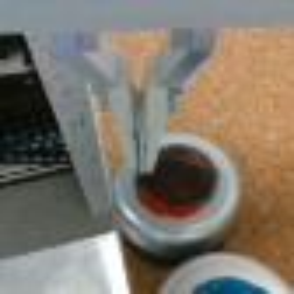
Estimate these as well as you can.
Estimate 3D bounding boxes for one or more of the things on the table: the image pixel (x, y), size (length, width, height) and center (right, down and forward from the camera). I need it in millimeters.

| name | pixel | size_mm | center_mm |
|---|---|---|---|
| white round container | [204, 229] | [64, 59, 40] | [17, 32, 200] |

